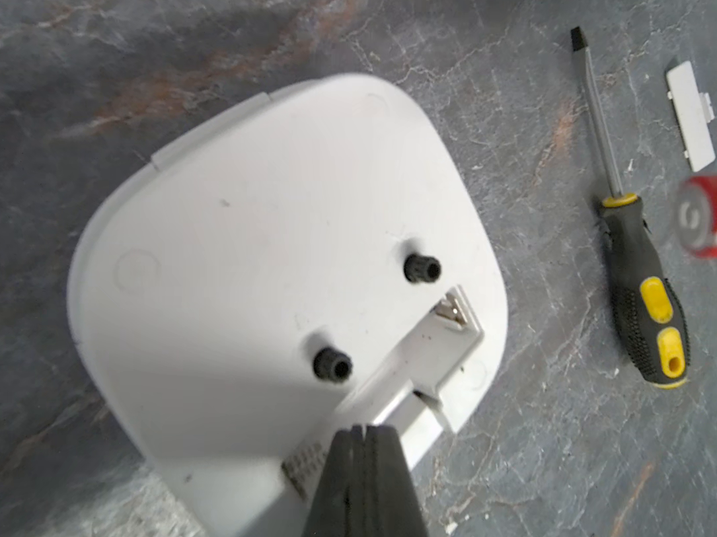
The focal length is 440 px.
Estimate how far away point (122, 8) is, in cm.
11.1
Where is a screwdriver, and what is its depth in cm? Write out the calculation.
Pixel: (649, 321)
Edges: (571, 41), (668, 387)
Apparent size = sqrt((668 - 571)^2 + (387 - 41)^2) = 359 px
Actual size ≈ 15.1 cm
Depth = focal length * actual size / apparent size = 440 * 15.1 / 359 = 18.5 cm
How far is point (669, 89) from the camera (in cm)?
24.4
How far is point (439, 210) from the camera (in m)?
0.118
